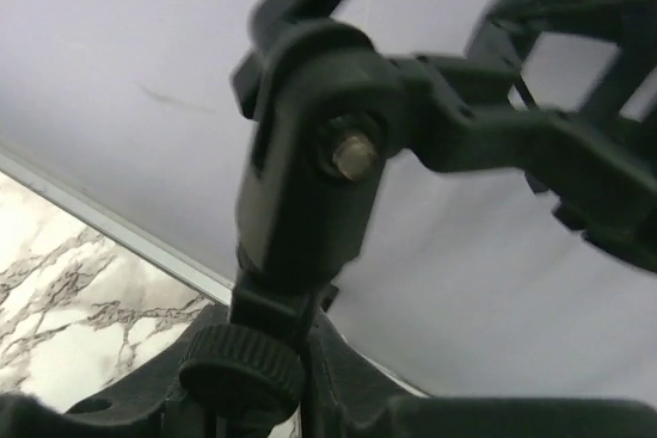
gripper opening for the small knurled knob @ x=239, y=371 ... 2.6 centimetres
the small knurled knob @ x=239, y=371 observed depth ... 9.1 centimetres
